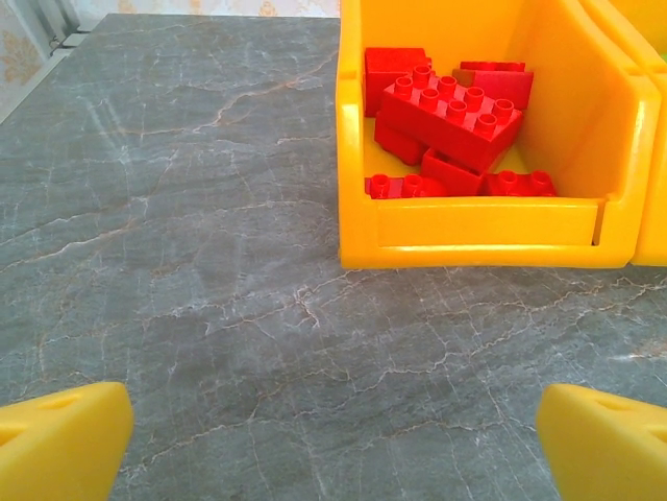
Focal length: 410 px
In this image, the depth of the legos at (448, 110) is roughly 20.0 cm.
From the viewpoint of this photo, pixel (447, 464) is 14.8 cm away.
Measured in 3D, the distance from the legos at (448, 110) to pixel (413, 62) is 7.2 cm.
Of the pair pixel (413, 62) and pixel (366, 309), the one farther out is pixel (413, 62).
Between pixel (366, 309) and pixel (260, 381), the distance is 5.6 cm.
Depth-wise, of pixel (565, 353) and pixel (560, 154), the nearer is pixel (565, 353).
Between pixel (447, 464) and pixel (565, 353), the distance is 7.2 cm.
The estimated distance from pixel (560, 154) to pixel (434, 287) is 9.2 cm.
